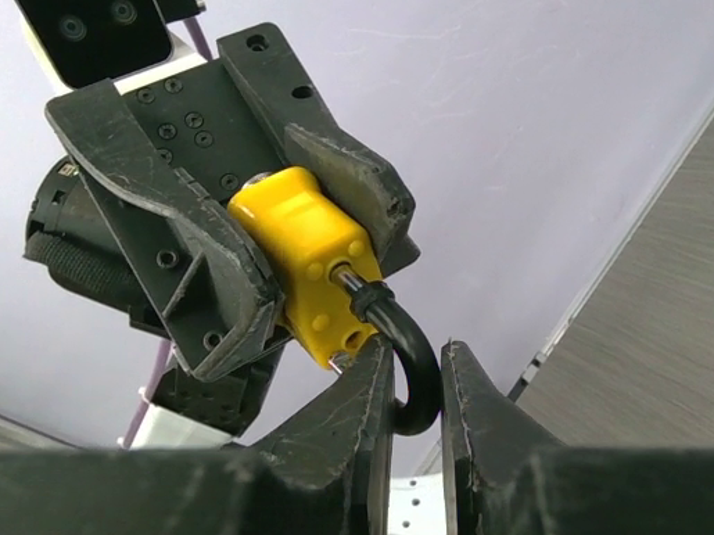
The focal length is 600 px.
In this image, the depth of pixel [348, 422] is roughly 0.09 m.
In this photo, of pixel [10, 208] and pixel [185, 9], the more distant one is pixel [10, 208].
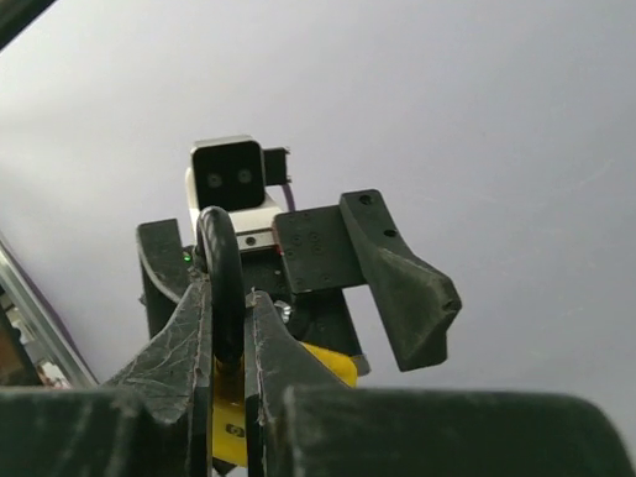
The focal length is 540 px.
In this image, the depth of pixel [64, 140] is roughly 0.72 m.
In this photo, of pixel [332, 115] and pixel [211, 156], the more distant one is pixel [332, 115].
